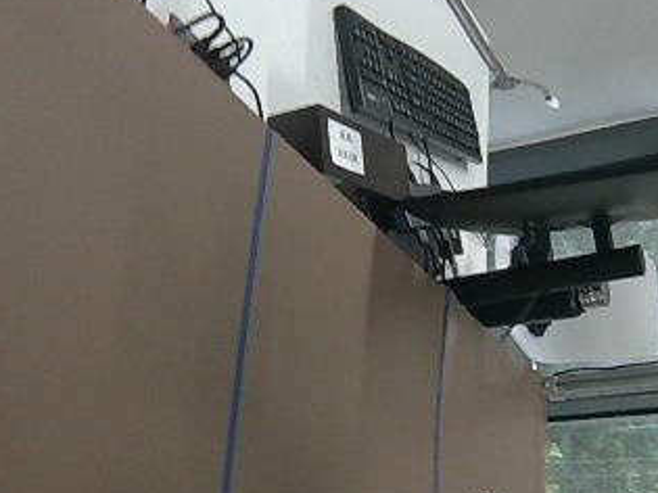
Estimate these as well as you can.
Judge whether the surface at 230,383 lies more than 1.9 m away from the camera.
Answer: No
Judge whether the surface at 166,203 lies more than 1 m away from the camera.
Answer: No
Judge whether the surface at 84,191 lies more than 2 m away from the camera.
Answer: No
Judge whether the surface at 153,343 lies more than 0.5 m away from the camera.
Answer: Yes
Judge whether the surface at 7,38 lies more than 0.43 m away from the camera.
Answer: Yes
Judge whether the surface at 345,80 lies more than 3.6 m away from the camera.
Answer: No
